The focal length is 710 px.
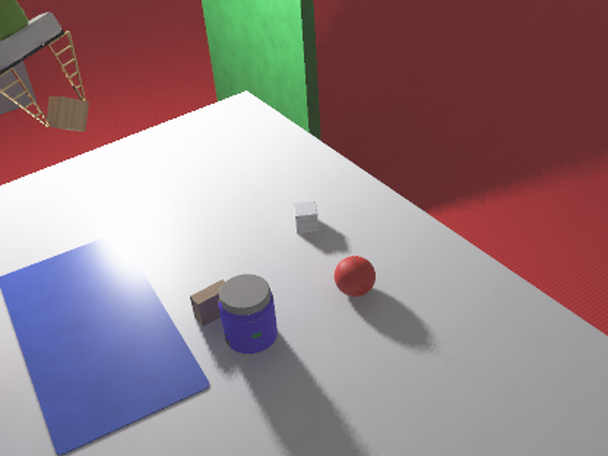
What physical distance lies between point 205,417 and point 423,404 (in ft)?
0.987

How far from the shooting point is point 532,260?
2.314 m

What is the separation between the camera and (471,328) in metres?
1.081

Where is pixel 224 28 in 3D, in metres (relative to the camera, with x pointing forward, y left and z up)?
(2.364, 0.265, 0.659)

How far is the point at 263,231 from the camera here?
1297 mm

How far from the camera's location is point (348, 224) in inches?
51.08

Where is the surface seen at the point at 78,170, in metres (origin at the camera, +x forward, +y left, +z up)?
(1.504, 0.485, 0.124)

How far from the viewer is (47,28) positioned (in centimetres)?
88.1

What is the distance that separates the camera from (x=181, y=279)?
3.958 feet

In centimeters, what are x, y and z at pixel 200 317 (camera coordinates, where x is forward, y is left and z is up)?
(110.2, 16.2, -14.1)

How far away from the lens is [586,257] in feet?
7.576

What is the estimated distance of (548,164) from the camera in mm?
2727

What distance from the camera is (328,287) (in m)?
1.170
